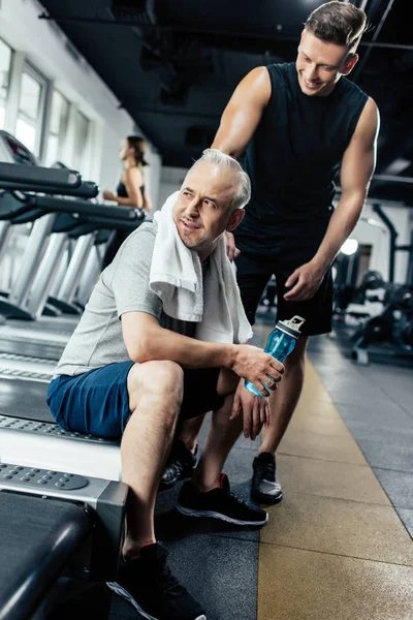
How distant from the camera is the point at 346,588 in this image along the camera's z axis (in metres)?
1.44

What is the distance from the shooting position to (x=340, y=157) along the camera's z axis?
1910mm

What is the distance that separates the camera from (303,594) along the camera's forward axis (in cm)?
139

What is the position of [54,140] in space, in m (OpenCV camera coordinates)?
(-1.95, -2.17, 7.71)

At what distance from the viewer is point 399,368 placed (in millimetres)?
6098

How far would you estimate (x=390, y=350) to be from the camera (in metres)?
6.99

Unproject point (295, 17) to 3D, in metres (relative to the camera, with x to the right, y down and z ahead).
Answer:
(0.87, -2.84, 5.84)

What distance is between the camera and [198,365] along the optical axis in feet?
4.54

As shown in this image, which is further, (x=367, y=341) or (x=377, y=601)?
(x=367, y=341)

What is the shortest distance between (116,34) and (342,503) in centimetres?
646

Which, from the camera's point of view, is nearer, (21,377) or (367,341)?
(21,377)

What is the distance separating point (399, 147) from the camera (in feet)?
31.6

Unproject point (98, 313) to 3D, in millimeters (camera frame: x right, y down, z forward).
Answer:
(-261, 9, 1457)

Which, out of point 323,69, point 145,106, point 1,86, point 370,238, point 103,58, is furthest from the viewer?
point 370,238

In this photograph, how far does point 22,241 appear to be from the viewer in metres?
6.71

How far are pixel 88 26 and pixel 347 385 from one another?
4949mm

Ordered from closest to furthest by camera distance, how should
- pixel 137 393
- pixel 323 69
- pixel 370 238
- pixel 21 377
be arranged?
pixel 137 393 → pixel 323 69 → pixel 21 377 → pixel 370 238

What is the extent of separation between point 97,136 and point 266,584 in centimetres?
830

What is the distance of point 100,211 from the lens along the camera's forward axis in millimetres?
3131

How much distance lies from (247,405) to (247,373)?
0.12 m

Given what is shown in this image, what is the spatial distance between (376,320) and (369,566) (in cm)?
487

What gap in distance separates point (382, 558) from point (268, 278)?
0.91 meters
